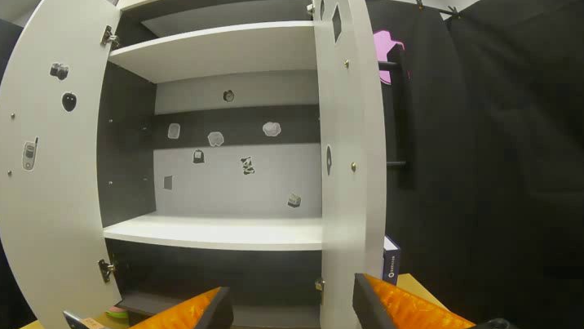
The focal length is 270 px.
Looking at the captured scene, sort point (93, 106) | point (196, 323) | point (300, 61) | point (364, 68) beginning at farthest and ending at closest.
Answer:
point (300, 61), point (93, 106), point (364, 68), point (196, 323)

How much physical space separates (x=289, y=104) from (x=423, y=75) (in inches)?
23.91

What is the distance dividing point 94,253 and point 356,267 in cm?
55.3

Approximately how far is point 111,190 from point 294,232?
1.498ft

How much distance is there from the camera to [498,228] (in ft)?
2.514

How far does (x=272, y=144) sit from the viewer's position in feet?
2.575

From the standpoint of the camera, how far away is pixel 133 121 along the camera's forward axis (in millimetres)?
624

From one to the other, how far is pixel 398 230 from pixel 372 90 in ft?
2.876

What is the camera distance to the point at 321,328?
1.379 feet

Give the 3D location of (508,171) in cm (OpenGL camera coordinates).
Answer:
(83.5, -2.0, -74.9)

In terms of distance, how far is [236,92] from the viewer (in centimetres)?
77.9

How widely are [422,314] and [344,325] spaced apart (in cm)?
18.7

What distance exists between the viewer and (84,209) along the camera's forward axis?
41.1cm

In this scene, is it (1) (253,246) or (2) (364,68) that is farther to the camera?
(1) (253,246)

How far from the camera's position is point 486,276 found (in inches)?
30.31

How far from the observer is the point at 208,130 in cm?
78.2

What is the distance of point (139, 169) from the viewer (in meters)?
0.670

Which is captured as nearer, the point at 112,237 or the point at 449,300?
the point at 112,237

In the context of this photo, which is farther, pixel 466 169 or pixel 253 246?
pixel 466 169

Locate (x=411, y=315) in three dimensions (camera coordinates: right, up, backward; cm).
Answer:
(5.4, -7.5, -8.8)

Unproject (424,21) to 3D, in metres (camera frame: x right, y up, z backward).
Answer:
(0.633, 0.775, -0.949)

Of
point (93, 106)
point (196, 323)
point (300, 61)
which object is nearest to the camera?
point (196, 323)

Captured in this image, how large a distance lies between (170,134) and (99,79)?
13.77 inches
